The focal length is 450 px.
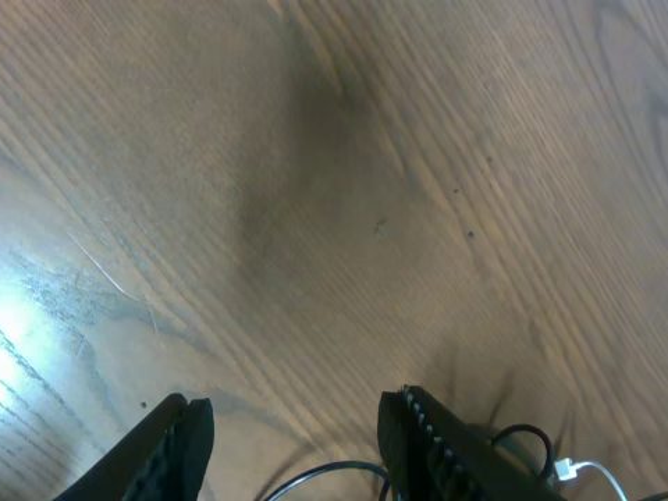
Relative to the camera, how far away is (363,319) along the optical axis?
0.323 m

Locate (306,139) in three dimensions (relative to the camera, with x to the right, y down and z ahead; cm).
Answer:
(-1.9, -7.4, 30.2)

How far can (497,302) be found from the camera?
370 millimetres

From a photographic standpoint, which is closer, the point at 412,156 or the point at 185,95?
the point at 185,95

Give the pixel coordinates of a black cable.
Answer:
(334, 465)

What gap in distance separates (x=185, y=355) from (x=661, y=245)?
1.441ft

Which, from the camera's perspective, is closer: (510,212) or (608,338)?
(510,212)

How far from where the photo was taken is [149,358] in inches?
10.43

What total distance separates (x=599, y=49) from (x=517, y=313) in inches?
9.47

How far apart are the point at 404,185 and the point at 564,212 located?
15.7 centimetres

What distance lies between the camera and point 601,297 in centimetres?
41.8

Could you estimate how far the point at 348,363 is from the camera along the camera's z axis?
1.047ft

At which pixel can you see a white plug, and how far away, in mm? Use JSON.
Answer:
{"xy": [569, 471], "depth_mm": 406}

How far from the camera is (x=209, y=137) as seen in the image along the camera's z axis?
0.276 metres

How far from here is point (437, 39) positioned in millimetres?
342

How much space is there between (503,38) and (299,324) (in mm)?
274

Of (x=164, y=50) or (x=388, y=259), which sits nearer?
(x=164, y=50)

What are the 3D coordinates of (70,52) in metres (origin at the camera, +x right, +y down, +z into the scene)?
(-0.150, -0.113, 0.243)

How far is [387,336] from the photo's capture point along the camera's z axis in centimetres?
33.1
